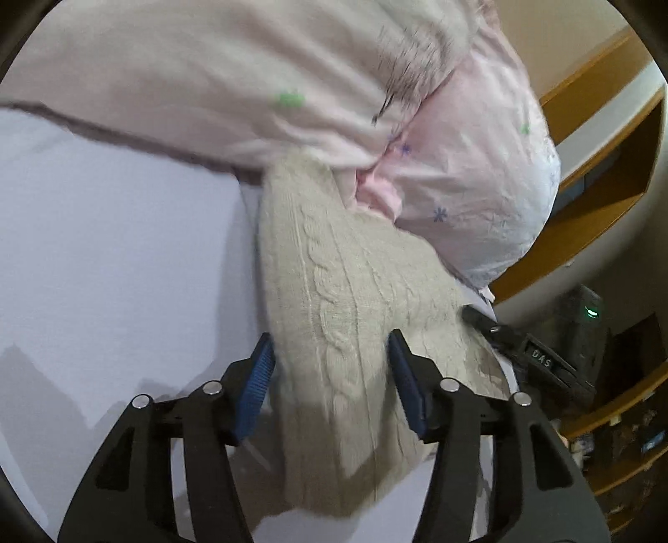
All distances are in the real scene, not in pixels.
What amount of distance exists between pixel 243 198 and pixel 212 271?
74 mm

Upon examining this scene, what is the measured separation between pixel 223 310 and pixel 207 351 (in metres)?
0.027

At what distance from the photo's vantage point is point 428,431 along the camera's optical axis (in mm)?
64

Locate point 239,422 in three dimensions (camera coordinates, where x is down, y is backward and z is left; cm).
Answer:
(4.6, -6.6, 2.9)

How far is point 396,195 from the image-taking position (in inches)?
11.51

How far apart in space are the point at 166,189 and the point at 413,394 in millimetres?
184

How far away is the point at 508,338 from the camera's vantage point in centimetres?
18.1

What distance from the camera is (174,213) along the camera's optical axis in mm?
140

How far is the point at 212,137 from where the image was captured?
159mm

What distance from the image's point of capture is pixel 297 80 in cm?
15.1

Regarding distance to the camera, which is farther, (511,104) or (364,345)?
(511,104)

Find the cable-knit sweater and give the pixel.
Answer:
(351, 333)

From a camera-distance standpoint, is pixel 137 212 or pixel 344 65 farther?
pixel 344 65

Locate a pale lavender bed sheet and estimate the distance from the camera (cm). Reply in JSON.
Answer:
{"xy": [117, 258], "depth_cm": 10.2}

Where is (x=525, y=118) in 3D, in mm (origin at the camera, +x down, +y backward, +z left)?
(-227, -246, -282)

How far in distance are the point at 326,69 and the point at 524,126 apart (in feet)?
0.997

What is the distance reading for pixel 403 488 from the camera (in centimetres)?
14.2

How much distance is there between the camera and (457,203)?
0.299 metres

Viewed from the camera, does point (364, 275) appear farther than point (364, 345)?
Yes
